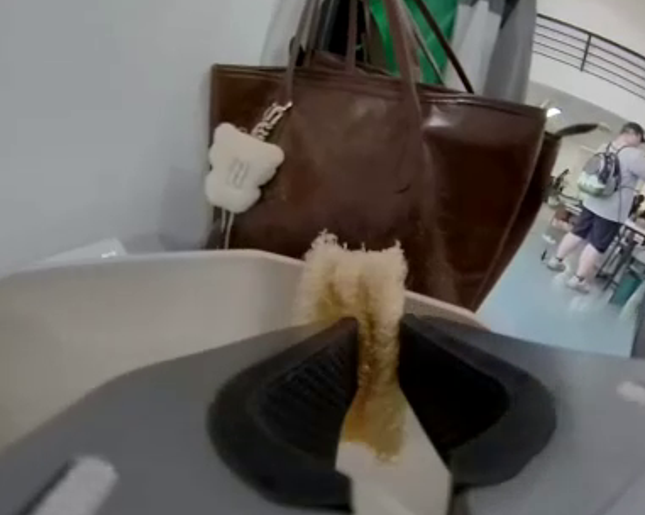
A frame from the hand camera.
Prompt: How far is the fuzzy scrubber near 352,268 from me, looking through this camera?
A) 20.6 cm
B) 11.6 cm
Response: B)

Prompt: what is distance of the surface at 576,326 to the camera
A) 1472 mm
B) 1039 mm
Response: A)

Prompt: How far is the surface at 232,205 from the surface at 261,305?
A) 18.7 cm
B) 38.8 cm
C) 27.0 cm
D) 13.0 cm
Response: D)

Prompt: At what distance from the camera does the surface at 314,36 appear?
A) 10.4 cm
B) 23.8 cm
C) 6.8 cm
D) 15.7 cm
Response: B)

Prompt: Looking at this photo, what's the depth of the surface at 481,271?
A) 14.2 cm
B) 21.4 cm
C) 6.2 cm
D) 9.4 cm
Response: B)

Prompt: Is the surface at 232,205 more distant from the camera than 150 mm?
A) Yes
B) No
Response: A)

